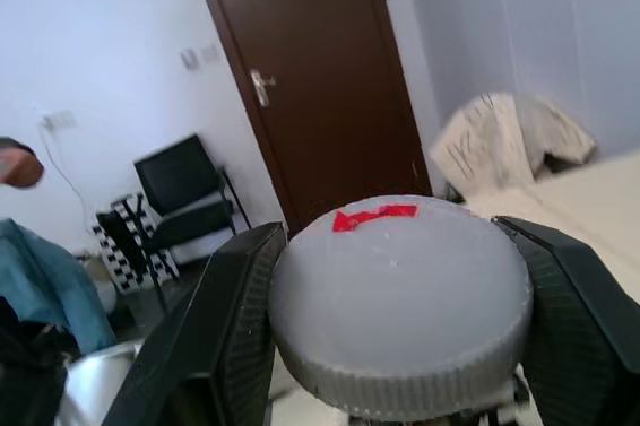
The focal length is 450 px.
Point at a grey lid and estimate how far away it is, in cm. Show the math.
Position in the image: (400, 313)
Endpoints: (269, 308), (530, 308)
Apparent span = 530 - 269 = 261 px
Physical span ≈ 4.6 cm
Depth = focal length · physical span / apparent span = 450 · 4.6 / 261 = 7.9 cm
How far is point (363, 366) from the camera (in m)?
0.07
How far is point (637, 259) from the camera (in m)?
0.47
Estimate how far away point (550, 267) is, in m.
0.08
